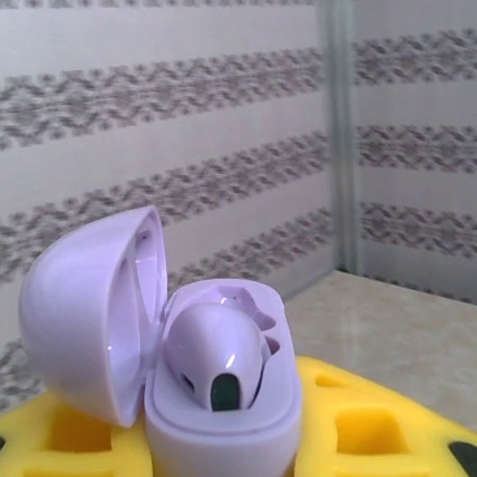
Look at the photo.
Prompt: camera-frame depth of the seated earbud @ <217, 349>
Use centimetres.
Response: ~6.5 centimetres

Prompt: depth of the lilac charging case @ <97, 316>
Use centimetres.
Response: ~5.9 centimetres

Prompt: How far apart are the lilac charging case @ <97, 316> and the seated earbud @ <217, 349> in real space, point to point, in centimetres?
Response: ~1.6 centimetres

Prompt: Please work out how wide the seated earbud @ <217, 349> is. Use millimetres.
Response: ~14 millimetres

